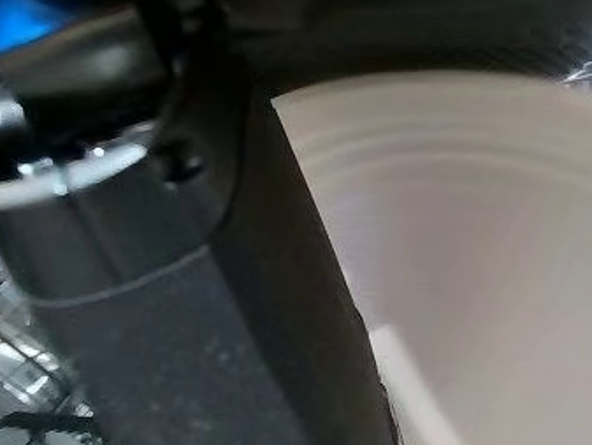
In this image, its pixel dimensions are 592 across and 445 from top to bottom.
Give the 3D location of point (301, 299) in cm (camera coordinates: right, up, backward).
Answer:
(0.1, -0.9, -6.1)

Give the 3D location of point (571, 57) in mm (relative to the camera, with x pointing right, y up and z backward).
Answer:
(43, 25, -82)

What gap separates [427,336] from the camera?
138 mm

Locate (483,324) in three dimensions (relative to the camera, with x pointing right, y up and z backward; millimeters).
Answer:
(49, -26, -131)

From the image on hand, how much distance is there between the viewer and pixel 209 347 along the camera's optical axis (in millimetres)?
59

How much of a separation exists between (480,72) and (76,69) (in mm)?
67

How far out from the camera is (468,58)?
8.6 cm

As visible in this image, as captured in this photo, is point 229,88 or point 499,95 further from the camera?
point 499,95

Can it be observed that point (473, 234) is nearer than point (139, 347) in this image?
No

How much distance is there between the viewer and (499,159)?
106mm

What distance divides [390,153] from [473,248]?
31mm

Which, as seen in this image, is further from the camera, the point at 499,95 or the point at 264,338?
the point at 499,95

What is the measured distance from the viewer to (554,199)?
0.107m

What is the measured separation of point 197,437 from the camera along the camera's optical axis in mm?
67

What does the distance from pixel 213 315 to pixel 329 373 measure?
17 millimetres

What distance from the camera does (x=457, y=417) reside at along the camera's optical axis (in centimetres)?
14.5

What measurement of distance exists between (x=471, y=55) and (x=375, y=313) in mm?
75

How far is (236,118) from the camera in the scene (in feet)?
0.189

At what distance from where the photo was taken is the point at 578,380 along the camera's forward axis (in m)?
0.126

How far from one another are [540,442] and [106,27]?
0.142m
